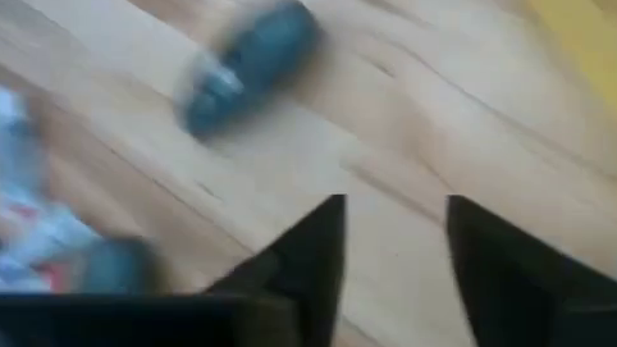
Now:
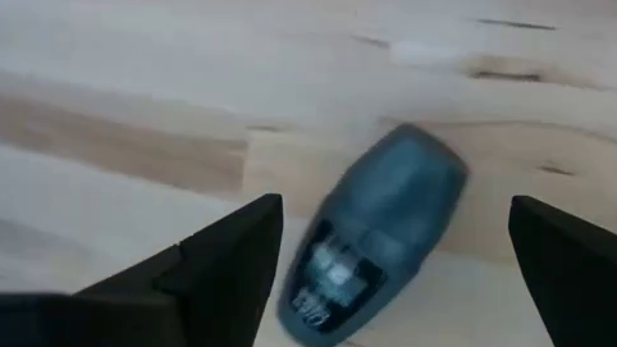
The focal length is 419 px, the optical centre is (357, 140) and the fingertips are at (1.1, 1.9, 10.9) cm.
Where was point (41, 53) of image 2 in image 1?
out of view
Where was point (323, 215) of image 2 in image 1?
[236, 47]
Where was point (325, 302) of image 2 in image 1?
[215, 97]
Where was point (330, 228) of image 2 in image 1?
[239, 57]
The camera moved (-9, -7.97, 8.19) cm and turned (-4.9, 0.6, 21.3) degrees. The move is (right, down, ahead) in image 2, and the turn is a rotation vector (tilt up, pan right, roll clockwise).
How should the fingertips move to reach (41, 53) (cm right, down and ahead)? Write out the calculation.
Match in image 1: out of view, so can't triangulate
Depth ≈ 23.1 cm
Right of the camera ≈ -17.7 cm
Down from the camera ≈ -4.9 cm
From the fingertips = (right, down, depth) − fingertips = (-17.7, -4.9, 23.1) − (1.1, 1.9, 10.9) = (-18.8, -6.8, 12.2) cm
Would the fingertips close on that exact spot? no
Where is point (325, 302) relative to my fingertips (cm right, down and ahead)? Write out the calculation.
Match in image 1: (215, 97)
Lens distortion: small
With the camera's turn undone = (215, 97) rotated by (4.9, -0.6, -21.3) degrees = (197, 117)
Parallax in y = 117 − 302 = -185 px
Pixels from centre = 117 − 140 = -23 px
Depth = (focal length × move down − pixels from centre × move ahead) ÷ parallax = (419 × (-7.97) − (-23) × 8.19) ÷ (-185) = (-3339.43 − (-188.37)) ÷ (-185) = -3151.06 ÷ (-185) = 17.0 cm
Right of the camera = (x − centre x) × depth ÷ focal length = (325 − 357) × 17.0 ÷ 419 = -1.3 cm
Down from the camera = (y − centre y) × depth ÷ focal length = (302 − 140) × 17.0 ÷ 419 = 6.6 cm
From the fingertips = (right, down, depth) − fingertips = (-1.3, 6.6, 17.0) − (1.1, 1.9, 10.9) = (-2.4, 4.7, 6.1) cm
Would the fingertips close on that exact spot? no
